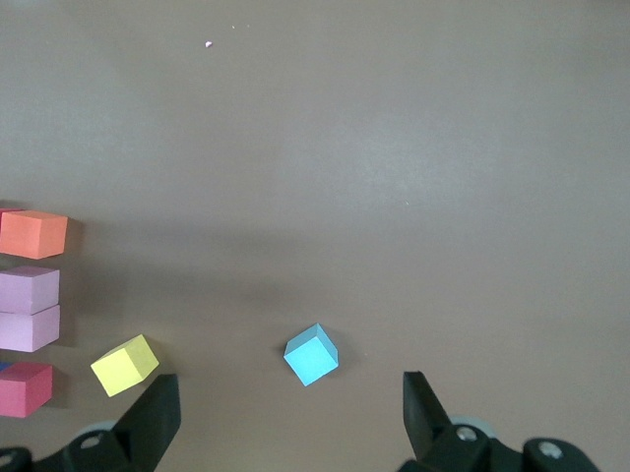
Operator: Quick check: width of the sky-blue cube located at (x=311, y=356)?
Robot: About 7.5 cm, judging by the image.
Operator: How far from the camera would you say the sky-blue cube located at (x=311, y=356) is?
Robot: About 57.7 cm.
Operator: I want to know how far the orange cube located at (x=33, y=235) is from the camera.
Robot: Maybe 56.1 cm.
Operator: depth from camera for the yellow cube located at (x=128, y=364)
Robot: 58.4 cm from the camera.
